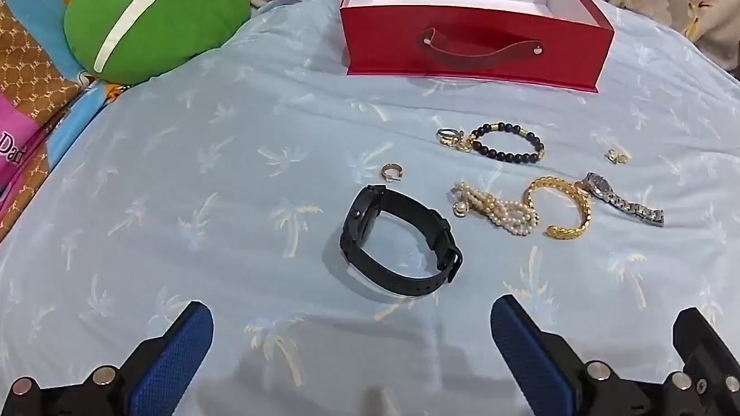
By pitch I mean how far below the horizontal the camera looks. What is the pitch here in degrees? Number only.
51
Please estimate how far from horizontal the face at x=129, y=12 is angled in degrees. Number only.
57
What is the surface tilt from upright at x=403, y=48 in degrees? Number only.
7
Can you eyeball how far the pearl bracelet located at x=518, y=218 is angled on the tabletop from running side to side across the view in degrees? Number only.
32
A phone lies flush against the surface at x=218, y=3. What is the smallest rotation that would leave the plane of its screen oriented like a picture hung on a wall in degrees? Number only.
15
